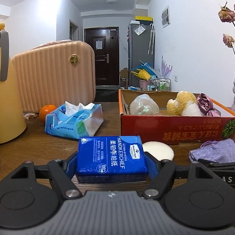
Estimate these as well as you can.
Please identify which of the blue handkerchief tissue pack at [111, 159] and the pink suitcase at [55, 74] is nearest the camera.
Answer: blue handkerchief tissue pack
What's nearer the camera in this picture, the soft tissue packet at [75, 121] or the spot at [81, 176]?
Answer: spot at [81, 176]
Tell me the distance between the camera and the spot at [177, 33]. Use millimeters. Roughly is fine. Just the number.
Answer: 1447
